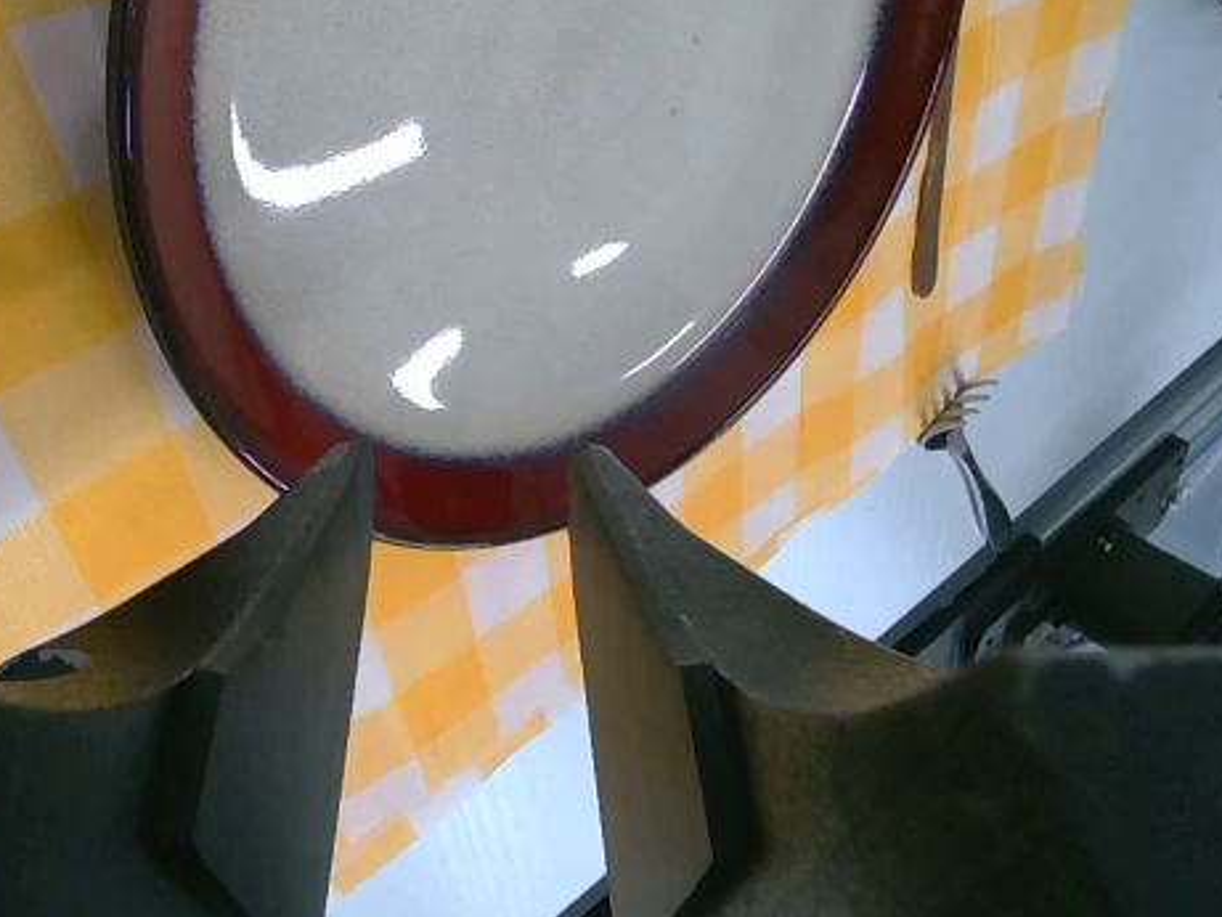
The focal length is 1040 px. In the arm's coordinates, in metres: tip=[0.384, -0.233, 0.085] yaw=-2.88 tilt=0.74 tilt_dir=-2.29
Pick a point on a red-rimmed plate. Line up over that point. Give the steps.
Red-rimmed plate: at (534, 11)
Where the gripper would land: (289, 327)
Error right in the picture ≈ 0.053 m
Error up in the picture ≈ 0.050 m
Picture right, in the arm's axes = (cos(yaw), sin(yaw)) = (cos(-2.88), sin(-2.88)) = (-0.966, -0.259)
Picture up, in the arm's axes = (-sin(yaw), cos(yaw)) = (0.259, -0.966)
Move = error right · picture right + error up · picture up = 0.053 · (-0.966, -0.259) + 0.050 · (0.259, -0.966) = (-0.038, -0.062) m
Target = tip + move = (0.384, -0.233) + (-0.038, -0.062) = (0.346, -0.295) m
Length of the move = √((-0.038)² + (-0.062)²) = 0.073 m
Lined up before the move (within 0.02 m)? 0.073 ≥ 0.02, so no
